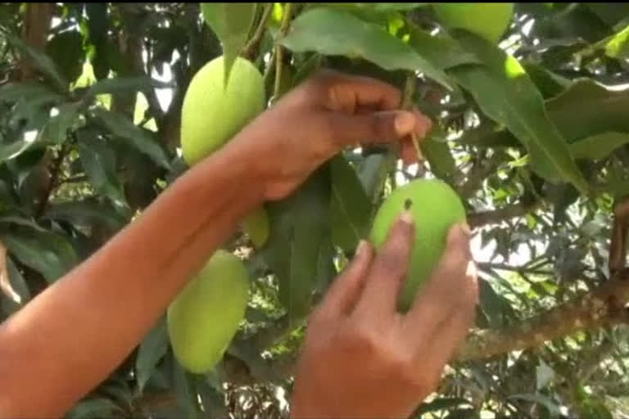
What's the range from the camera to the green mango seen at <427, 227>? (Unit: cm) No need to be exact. Approx. 147cm.
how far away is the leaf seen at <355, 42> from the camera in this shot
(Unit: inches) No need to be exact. Approx. 52in.
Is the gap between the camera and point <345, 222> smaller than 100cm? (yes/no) No.
